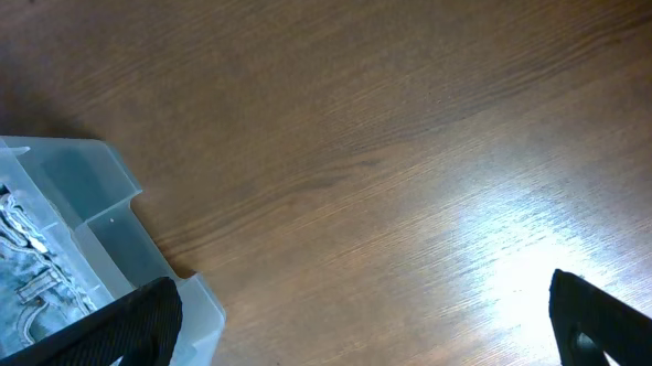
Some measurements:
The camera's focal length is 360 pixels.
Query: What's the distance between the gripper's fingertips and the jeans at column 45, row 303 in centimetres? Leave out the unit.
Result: 31.4
